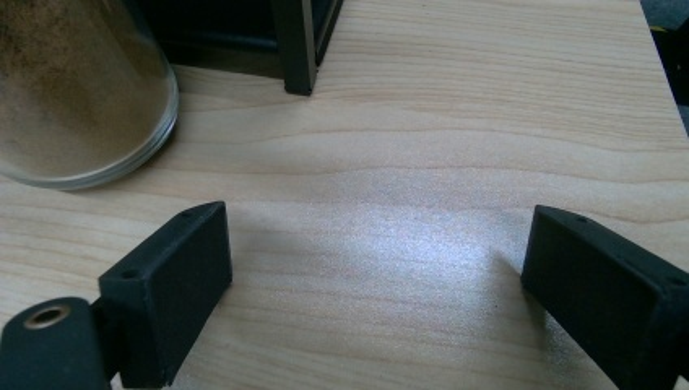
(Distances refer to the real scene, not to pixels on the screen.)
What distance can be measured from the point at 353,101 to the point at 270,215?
0.095 feet

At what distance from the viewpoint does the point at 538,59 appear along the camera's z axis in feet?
0.249

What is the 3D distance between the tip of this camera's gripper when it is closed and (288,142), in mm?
51

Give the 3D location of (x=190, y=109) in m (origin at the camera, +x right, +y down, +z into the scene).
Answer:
(-0.032, -0.018, 0.073)

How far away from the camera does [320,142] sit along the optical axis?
6.9cm

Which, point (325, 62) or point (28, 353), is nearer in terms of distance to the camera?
point (28, 353)

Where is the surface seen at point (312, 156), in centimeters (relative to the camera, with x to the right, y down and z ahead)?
(-0.6, -0.7, 6.7)

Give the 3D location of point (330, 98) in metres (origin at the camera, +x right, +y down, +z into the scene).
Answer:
(-0.003, -0.020, 0.073)

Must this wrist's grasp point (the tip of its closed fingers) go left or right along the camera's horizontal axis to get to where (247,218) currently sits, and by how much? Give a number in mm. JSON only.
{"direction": "left", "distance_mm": 26}

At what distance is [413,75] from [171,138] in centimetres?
5.1

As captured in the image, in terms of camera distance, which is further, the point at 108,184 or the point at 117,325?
the point at 108,184

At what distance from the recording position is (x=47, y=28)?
42mm

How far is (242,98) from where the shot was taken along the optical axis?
2.92 inches

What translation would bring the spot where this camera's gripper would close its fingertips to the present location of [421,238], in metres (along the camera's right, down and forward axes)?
(0.004, 0.001, -0.053)

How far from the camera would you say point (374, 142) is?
6.8cm

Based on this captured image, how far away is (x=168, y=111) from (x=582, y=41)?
0.289 ft

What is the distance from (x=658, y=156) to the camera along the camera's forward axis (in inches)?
2.54

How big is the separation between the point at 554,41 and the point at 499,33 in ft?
0.039

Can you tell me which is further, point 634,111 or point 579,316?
point 634,111

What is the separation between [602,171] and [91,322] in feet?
0.254

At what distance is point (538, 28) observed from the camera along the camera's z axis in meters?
0.080

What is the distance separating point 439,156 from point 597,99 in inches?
1.39

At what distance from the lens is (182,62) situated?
79 mm

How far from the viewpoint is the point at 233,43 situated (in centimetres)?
6.8
